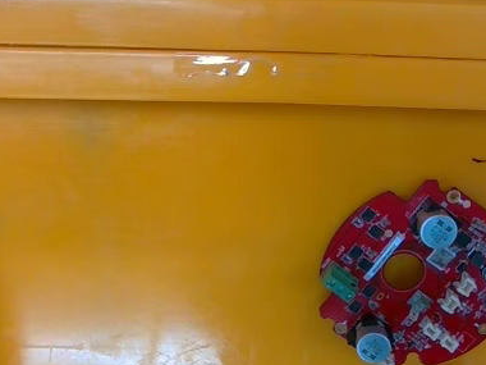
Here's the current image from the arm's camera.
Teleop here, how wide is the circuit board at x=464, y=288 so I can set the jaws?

roughly 8.8 cm

